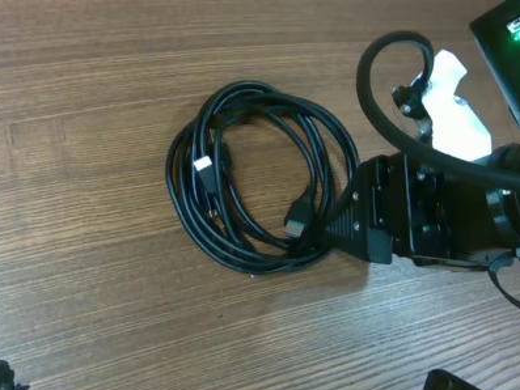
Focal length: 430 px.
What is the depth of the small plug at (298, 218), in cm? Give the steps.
Actual size ≈ 3.9 cm
Edges: (289, 237), (310, 196)
Size in pixels = √((310 - 289)² + (237 - 196)²) = 46 px
Depth = focal length × actual size / size in pixels = 430 × 3.9 / 46 = 36.5 cm
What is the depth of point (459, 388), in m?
0.082
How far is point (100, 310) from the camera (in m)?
0.296
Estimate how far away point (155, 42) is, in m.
0.356
